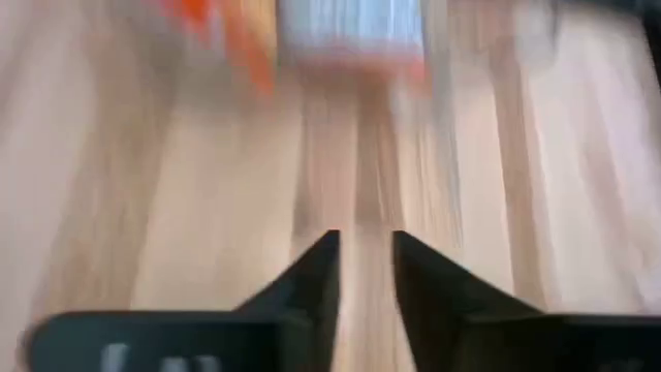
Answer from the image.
What's the camera depth reading for the spot at (37, 277)?
In this image, the depth of the spot at (37, 277) is roughly 7.3 in.
Is the spot at (503, 177) out past 20 in from the camera? (Y/N)
N.
Who's closer to the camera, the spot at (129, 71) or the spot at (591, 172)?
Checking the spot at (129, 71) against the spot at (591, 172), the one with less depth is the spot at (129, 71).
distance camera the spot at (193, 164)
The distance between the lens and the spot at (193, 164) is 8.9 in.
How far does the spot at (131, 136) lie from the point of view of this shot?
The camera sees the spot at (131, 136) at a depth of 8.8 in.
What's the distance to the spot at (644, 76) from the camera position?
The spot at (644, 76) lies at roughly 14.4 in from the camera.
